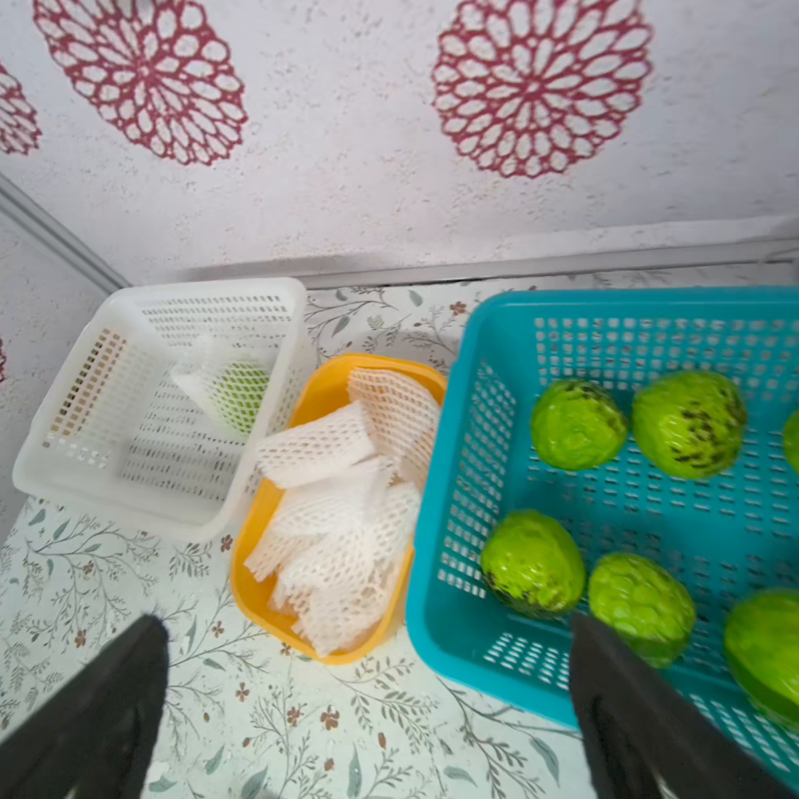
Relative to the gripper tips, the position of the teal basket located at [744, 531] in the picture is higher.
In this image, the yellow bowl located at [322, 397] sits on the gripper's left.
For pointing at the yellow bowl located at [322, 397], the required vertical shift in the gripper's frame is down.
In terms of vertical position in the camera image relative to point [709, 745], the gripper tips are further up.
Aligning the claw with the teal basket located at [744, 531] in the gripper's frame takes 27 cm to the right and 14 cm down.
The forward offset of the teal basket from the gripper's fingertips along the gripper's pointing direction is 18 cm.
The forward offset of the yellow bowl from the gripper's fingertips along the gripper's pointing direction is 36 cm.
